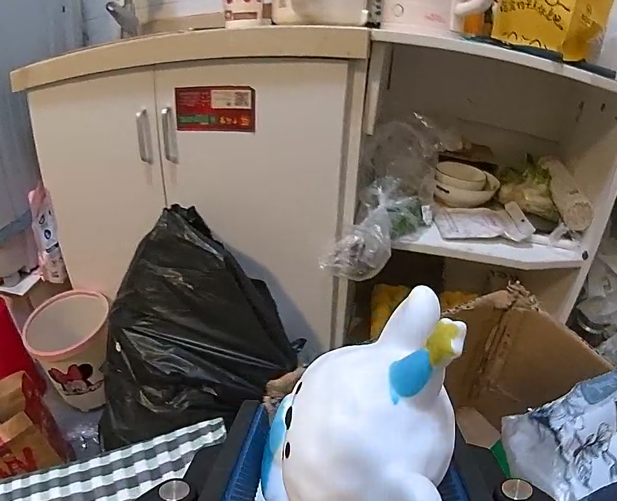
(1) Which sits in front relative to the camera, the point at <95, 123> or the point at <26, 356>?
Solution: the point at <95, 123>
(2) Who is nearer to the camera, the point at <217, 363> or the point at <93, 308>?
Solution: the point at <217, 363>
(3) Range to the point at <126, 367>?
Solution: about 735 mm
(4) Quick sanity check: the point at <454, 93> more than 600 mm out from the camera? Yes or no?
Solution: yes
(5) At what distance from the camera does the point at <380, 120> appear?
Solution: about 761 mm
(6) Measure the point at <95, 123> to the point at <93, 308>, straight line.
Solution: about 457 mm
